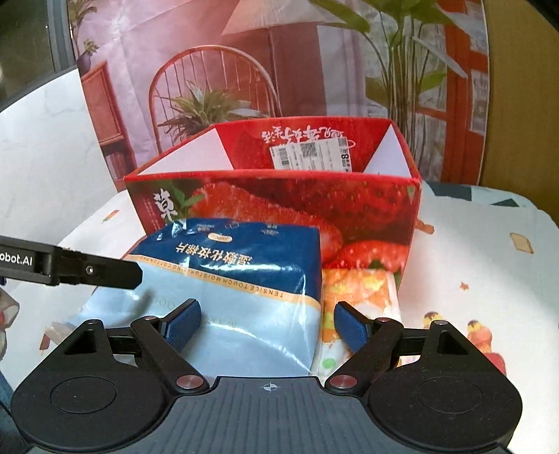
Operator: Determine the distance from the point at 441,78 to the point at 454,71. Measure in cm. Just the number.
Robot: 3.9
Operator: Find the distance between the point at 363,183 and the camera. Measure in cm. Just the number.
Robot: 17.9
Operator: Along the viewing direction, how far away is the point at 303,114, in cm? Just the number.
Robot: 56.4
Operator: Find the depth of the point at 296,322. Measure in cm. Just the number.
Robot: 12.9
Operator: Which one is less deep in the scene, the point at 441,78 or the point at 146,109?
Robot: point at 441,78
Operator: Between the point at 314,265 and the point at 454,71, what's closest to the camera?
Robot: point at 314,265
